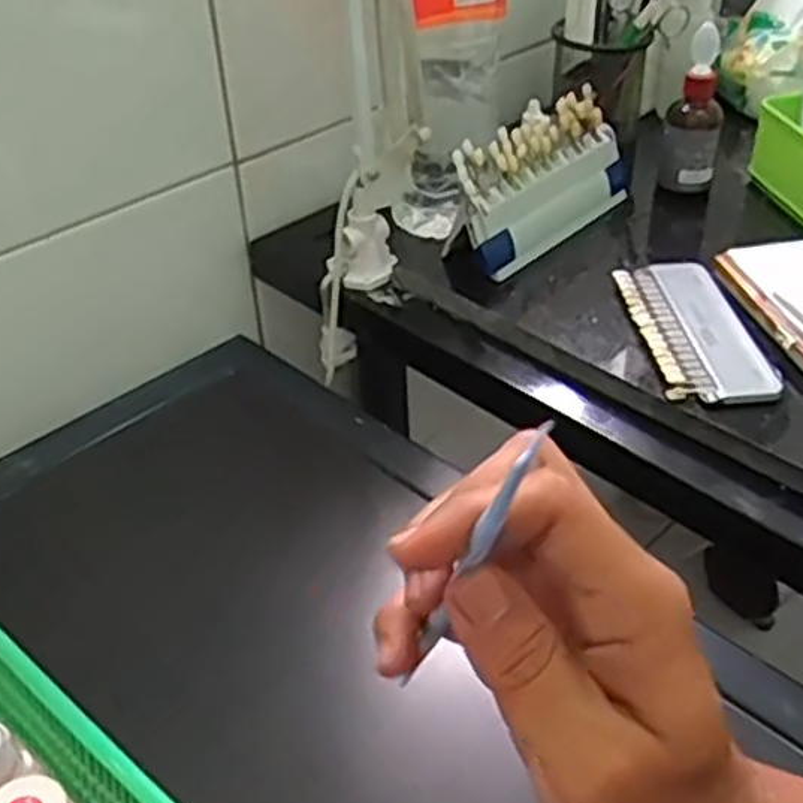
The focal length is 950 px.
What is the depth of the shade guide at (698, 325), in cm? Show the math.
Edge pixels: (612, 272), (780, 396)
Actual size ~ 13.1 cm
Size in pixels = sqrt((780 - 612)**2 + (396 - 272)**2) = 209 px
Distance from the camera = focal length * actual size / size in pixels = 950 * 13.1 / 209 = 59.5 cm
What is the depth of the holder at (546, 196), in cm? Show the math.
Edge pixels: (443, 255), (618, 143)
Actual size ~ 14.8 cm
Size in pixels = sqrt((618 - 443)**2 + (255 - 143)**2) = 208 px
Distance from the camera = focal length * actual size / size in pixels = 950 * 14.8 / 208 = 67.6 cm
